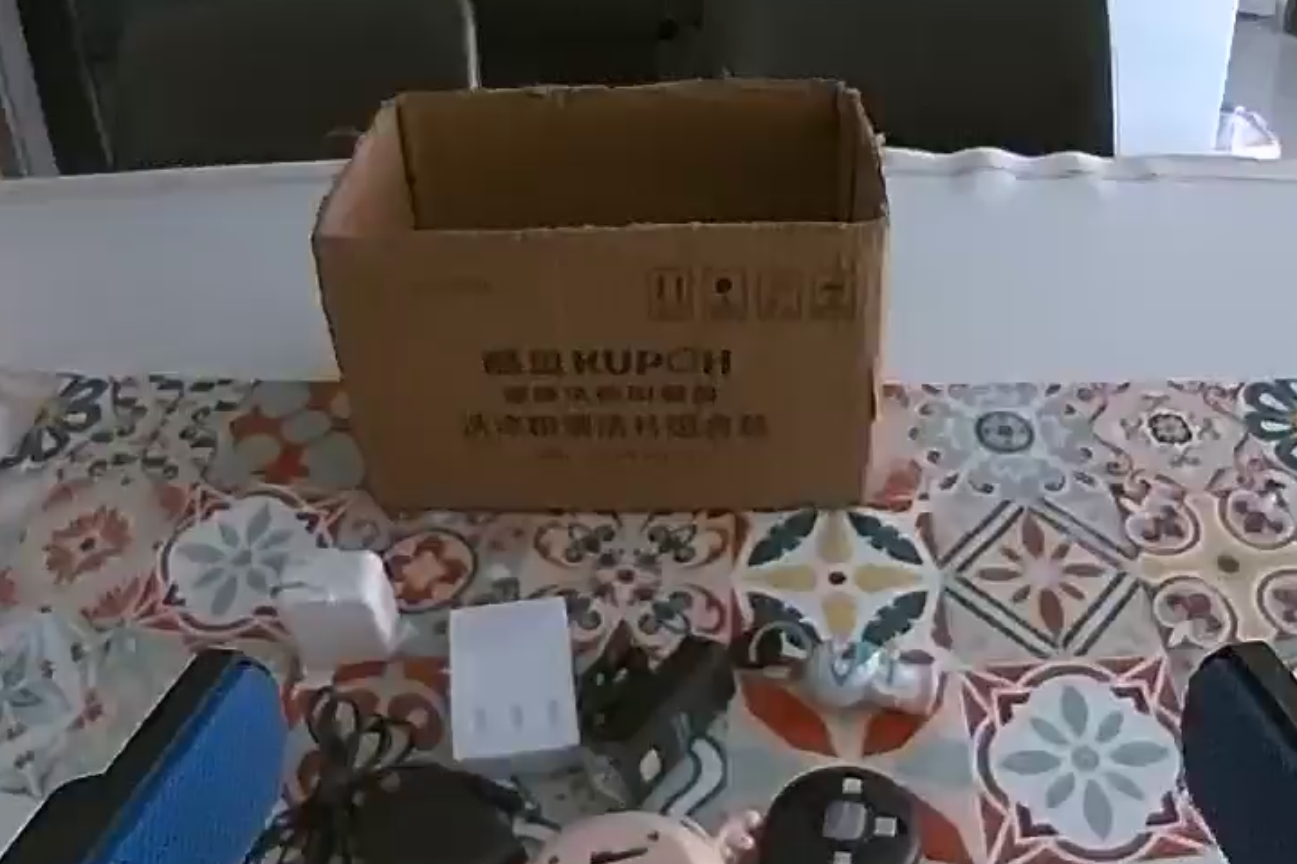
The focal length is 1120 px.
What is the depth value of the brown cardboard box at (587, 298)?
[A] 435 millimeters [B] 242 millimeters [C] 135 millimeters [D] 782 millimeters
A
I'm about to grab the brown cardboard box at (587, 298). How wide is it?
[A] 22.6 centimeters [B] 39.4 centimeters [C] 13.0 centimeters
A
